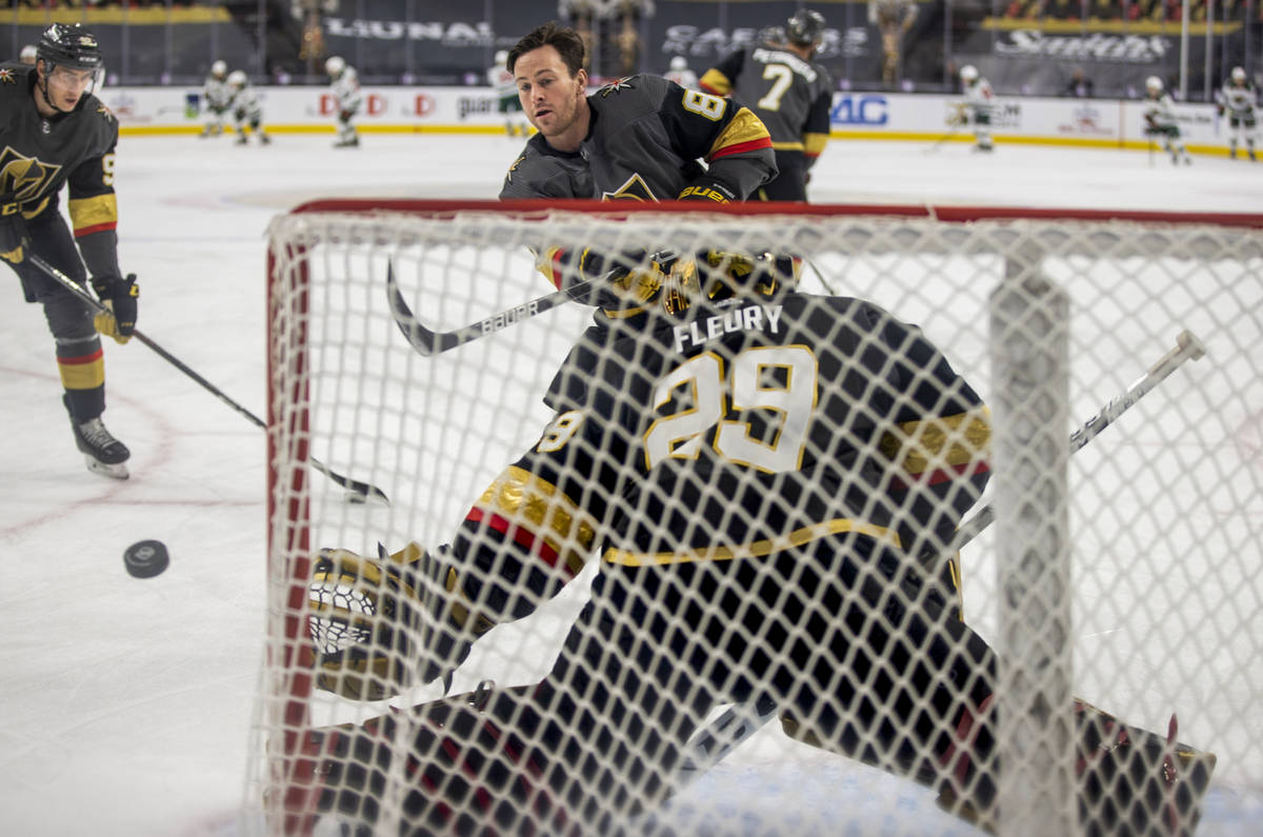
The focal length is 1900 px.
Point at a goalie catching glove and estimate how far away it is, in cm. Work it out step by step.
Pixel: (387, 621)
Endpoints: (308, 628), (490, 620)
Size in the image = sqrt((490 - 308)^2 + (628 - 620)^2) = 182 px
Physical size ≈ 36.4 cm
Distance = focal length * physical size / size in the image = 1900 * 36.4 / 182 = 380.0 cm
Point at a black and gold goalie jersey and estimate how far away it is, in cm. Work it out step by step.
Pixel: (730, 453)
Endpoints: (468, 514), (977, 396)
Size in the image = sqrt((977 - 468)^2 + (514 - 396)^2) = 522 px
Physical size ≈ 99.9 cm
Distance = focal length * physical size / size in the image = 1900 * 99.9 / 522 = 363.6 cm
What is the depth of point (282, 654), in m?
3.472
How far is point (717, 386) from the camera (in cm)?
362.3
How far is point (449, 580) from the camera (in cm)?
383.5
